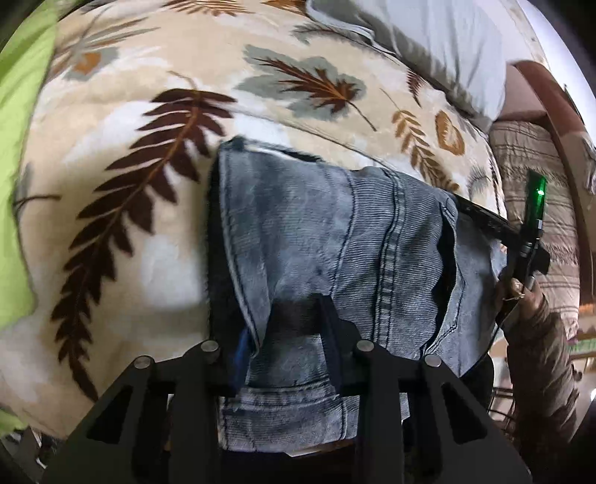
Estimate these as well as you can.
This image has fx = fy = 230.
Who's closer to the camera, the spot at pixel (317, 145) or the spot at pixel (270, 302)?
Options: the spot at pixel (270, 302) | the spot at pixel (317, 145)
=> the spot at pixel (270, 302)
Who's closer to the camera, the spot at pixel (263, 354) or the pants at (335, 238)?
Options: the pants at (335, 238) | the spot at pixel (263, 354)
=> the spot at pixel (263, 354)
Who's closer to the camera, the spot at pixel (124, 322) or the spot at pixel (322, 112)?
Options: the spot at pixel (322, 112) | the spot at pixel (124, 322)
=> the spot at pixel (124, 322)
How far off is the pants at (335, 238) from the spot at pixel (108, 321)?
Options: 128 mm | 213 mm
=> 128 mm
